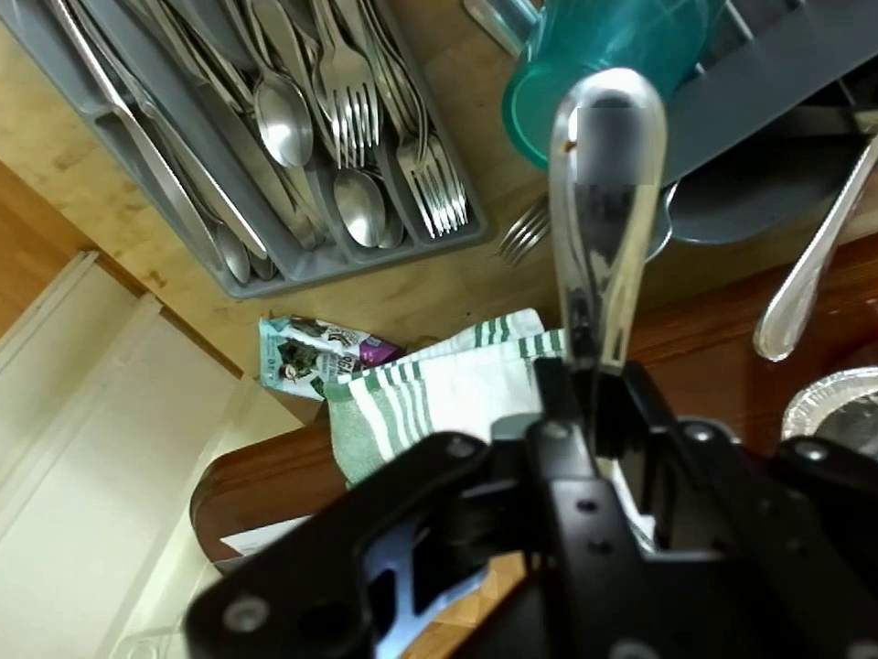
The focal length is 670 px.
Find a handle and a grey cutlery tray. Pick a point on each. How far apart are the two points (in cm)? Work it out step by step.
Handle: pixel (781, 326), depth ≈ 31.3 cm
Grey cutlery tray: pixel (337, 259), depth ≈ 56.5 cm
Gap across the image ≈ 26.0 cm
Depth gap = 56.5 − 31.3 = 25.2 cm
Straight-line distance = √(gap across the image² + depth gap²) = √(26.0² + 25.2²) = 36.2 cm
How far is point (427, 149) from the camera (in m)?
0.484
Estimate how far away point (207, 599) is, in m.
0.085
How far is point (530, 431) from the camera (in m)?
0.129
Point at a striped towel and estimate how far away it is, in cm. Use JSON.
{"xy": [460, 385], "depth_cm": 49.1}
